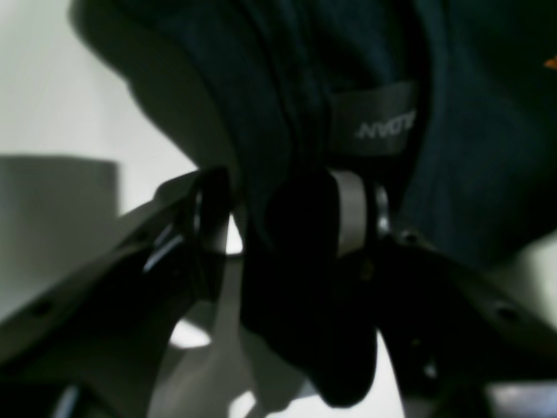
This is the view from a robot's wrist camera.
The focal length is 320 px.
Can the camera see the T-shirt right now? Yes.
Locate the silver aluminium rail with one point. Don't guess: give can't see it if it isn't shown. can't see it
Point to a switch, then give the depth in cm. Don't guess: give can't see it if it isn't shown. can't see it
